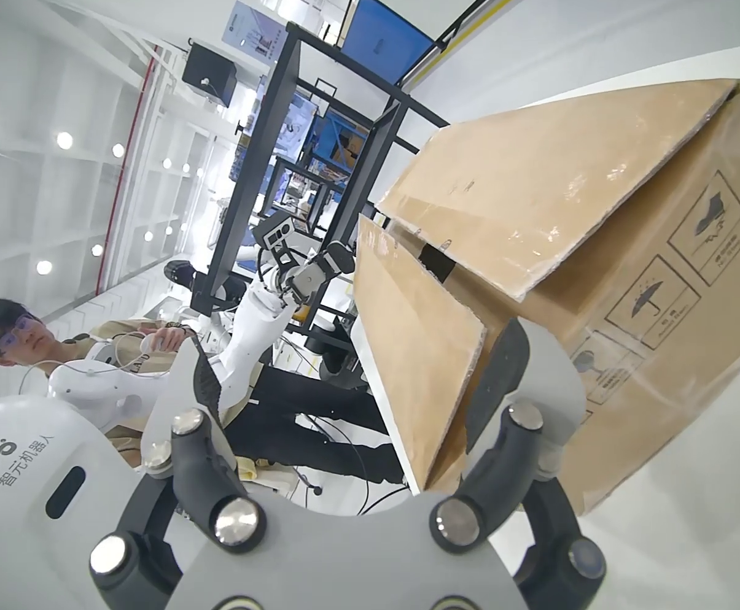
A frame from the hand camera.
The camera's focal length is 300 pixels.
Of pixel (666, 545) and pixel (87, 182), the camera is farther from pixel (87, 182).
The picture puts pixel (399, 7) at a depth of 9.7 feet.
The distance between the lens and pixel (338, 77) is 14.0 feet.
Checking pixel (487, 478) against pixel (465, 64), the one with less depth is pixel (487, 478).
The estimated depth of pixel (333, 12) from the camera is 13.2 feet.
